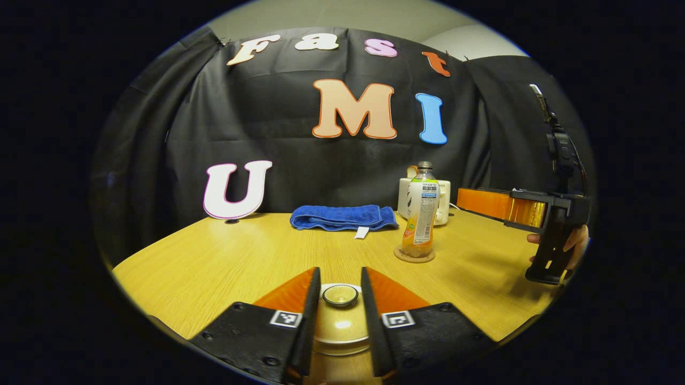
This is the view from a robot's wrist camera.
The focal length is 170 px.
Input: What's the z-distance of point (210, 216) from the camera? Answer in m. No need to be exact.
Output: 0.55 m
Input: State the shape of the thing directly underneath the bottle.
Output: Round and flat
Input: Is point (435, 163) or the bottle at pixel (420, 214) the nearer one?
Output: the bottle at pixel (420, 214)
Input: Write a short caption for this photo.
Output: Grippers at a wooden table with colourful letters behind
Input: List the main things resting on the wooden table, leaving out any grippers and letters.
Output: Blue towel, bottle, coaster, white object
